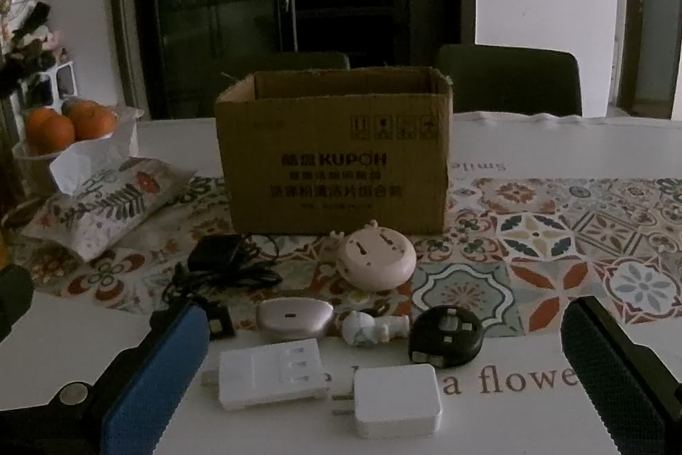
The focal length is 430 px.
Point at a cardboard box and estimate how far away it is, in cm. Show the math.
Position in the image: (316, 149)
Endpoints: (220, 150), (448, 150)
Size in pixels = 448 - 220 = 228 px
Real size: about 22.3 cm
Depth = focal length * real size / size in pixels = 430 * 22.3 / 228 = 42.1 cm
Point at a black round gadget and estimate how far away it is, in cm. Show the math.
Position in the image: (447, 335)
Endpoints: (408, 337), (483, 337)
Size in pixels = 483 - 408 = 75 px
Real size: about 5.3 cm
Depth = focal length * real size / size in pixels = 430 * 5.3 / 75 = 30.4 cm
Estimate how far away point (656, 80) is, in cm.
297.0
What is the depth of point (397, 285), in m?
0.358
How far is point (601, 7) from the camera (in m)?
1.452
